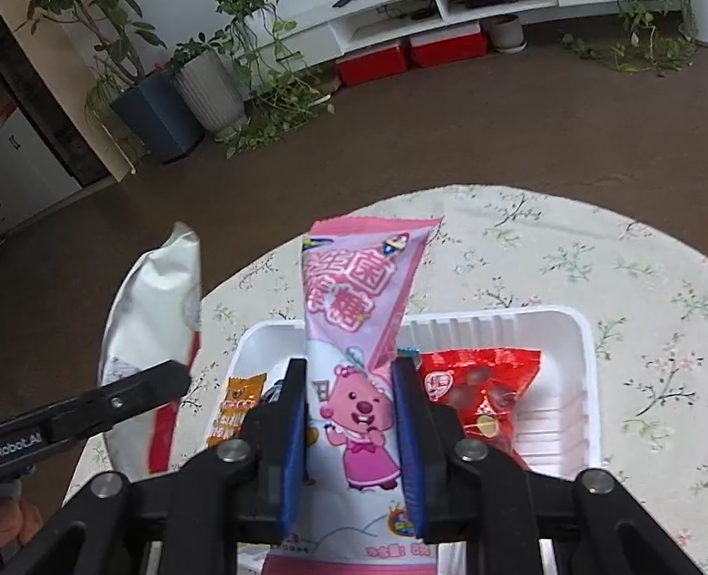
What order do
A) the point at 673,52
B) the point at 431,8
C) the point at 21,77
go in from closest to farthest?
1. the point at 673,52
2. the point at 431,8
3. the point at 21,77

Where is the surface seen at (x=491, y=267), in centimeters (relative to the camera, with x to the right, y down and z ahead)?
(11.0, -1.5, 32.7)

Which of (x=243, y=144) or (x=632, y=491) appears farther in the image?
(x=243, y=144)

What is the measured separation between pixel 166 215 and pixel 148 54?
103.0cm

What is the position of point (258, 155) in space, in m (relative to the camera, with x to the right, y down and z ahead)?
(-0.440, -0.605, 1.850)

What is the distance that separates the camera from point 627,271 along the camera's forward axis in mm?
269

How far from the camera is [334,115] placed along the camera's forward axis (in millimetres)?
1785

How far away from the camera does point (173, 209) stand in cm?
185.5

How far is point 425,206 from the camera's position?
39.4 cm

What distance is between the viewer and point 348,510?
90 millimetres

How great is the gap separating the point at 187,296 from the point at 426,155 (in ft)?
4.130

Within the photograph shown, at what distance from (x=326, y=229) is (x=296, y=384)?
5.1 cm

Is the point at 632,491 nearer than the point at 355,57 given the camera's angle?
Yes

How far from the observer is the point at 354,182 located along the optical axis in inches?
54.83

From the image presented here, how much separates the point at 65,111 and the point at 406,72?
2.151 metres

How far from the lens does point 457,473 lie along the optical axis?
2.97 inches

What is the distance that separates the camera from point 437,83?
1621 mm

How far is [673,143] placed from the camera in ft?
3.030

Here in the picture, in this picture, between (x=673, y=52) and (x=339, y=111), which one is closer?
(x=673, y=52)

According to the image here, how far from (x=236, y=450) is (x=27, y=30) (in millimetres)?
3014

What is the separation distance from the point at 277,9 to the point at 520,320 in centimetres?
208.2

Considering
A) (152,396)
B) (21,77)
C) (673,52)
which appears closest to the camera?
(152,396)

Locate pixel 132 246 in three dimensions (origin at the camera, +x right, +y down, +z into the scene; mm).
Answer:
(-1048, -184, 1809)
